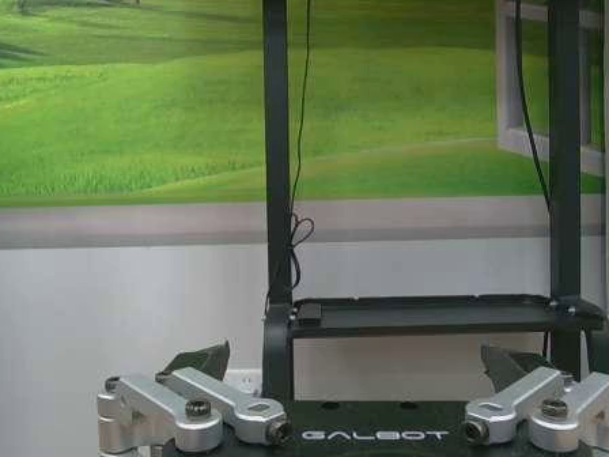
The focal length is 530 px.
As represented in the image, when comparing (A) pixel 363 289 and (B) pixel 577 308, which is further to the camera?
(A) pixel 363 289

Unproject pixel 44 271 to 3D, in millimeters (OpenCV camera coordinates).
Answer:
(-536, 88, 1115)

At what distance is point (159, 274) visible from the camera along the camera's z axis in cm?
110.0

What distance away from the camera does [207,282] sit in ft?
3.588

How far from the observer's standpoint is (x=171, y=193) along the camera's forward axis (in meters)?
1.092

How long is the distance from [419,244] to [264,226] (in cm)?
31.5

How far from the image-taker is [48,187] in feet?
3.636

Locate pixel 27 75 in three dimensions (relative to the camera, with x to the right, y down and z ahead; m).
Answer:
(-0.562, -0.312, 1.103)

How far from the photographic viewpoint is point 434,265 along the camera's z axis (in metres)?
1.062

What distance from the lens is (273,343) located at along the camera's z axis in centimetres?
83.2

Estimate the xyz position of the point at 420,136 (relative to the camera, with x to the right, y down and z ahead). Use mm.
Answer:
(232, -184, 1054)

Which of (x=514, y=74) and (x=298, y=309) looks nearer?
(x=298, y=309)

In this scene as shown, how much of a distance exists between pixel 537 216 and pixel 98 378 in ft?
3.107

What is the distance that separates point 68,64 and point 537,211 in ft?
3.257

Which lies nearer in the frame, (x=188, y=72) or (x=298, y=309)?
(x=298, y=309)

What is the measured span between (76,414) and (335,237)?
0.653 metres

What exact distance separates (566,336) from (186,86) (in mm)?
872

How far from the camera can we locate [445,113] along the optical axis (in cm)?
104.9

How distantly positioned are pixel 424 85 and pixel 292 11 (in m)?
0.299

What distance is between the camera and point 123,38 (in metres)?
1.087

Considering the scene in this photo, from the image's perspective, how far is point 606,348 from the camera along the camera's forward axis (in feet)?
2.650
